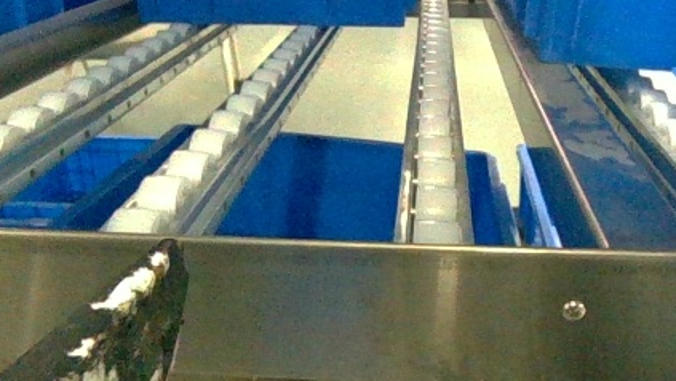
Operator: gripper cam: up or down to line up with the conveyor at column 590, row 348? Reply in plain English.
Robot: Down, in the camera frame.
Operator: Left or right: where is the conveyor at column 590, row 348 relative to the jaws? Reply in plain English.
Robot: Right.
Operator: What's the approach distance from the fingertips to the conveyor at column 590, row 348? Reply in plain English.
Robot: Roughly 9.9cm.
